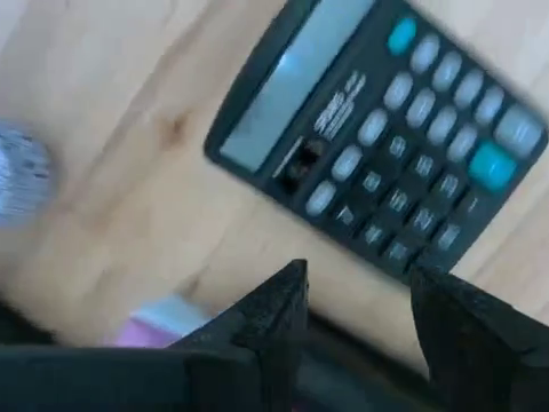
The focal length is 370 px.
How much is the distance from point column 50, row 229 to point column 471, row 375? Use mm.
~245 mm.

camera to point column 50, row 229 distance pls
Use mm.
~238 mm.

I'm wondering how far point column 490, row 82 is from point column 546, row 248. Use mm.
~100 mm.

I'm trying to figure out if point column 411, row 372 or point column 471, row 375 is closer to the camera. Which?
Point column 471, row 375.

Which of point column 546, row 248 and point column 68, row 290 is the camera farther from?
Point column 68, row 290.

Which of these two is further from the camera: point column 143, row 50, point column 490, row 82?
Point column 143, row 50.

